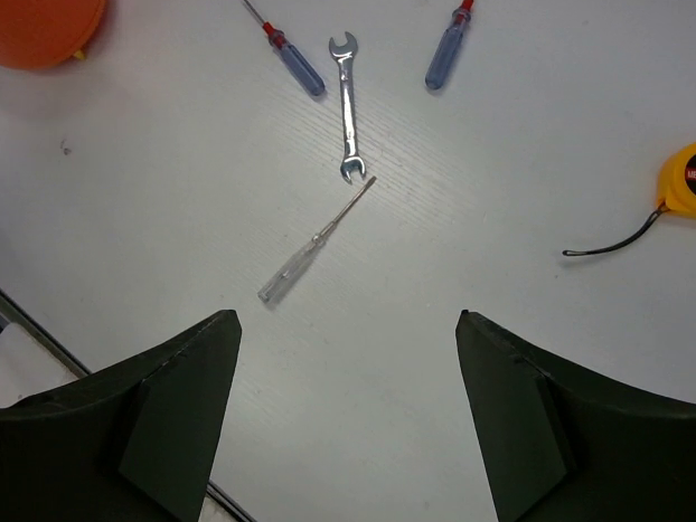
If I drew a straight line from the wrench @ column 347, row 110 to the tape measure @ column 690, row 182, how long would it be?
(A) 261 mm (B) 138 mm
(A)

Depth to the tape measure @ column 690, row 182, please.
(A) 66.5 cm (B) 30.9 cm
(B)

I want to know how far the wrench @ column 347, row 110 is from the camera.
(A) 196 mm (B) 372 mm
(B)

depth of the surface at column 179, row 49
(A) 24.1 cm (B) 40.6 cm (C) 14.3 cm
(B)

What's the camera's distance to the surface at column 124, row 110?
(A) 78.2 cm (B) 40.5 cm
(B)

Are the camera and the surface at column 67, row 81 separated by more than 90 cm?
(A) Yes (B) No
(B)

